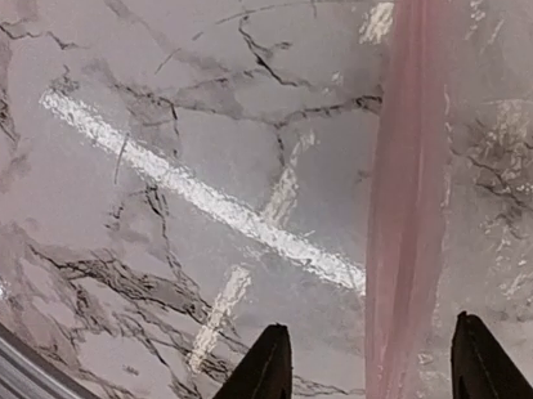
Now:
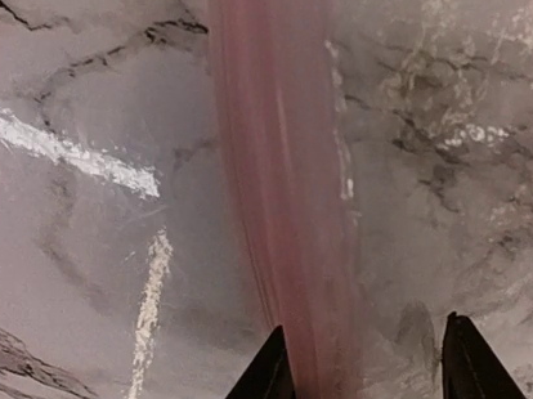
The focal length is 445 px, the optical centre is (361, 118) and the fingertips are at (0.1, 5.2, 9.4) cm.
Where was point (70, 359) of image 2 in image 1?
[230, 304]
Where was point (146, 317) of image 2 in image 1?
[303, 278]
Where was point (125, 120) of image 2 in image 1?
[332, 149]
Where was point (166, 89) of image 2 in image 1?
[362, 135]
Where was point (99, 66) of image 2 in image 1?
[323, 114]
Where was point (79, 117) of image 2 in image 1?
[302, 142]
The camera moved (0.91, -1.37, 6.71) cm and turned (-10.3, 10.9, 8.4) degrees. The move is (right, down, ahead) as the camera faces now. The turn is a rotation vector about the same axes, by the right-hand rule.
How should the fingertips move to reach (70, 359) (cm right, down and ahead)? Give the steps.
In image 1: (230, 304)
Lens distortion: too large to triangulate
Depth: about 9.4 cm
Right of the camera: about -8.3 cm
Down from the camera: about 6.9 cm
From the fingertips = (right, down, depth) - fingertips = (-8.3, 6.9, 9.4) - (0.1, 5.2, 9.4) = (-8.4, 1.7, 0.0) cm
Would closing now pinch that exact spot? no
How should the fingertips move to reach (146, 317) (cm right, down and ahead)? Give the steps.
In image 1: (303, 278)
Lens distortion: too large to triangulate
Depth: about 9.6 cm
Right of the camera: about -5.5 cm
Down from the camera: about 5.0 cm
From the fingertips = (right, down, depth) - fingertips = (-5.5, 5.0, 9.6) - (0.1, 5.2, 9.4) = (-5.6, -0.2, 0.2) cm
Would closing now pinch that exact spot? no
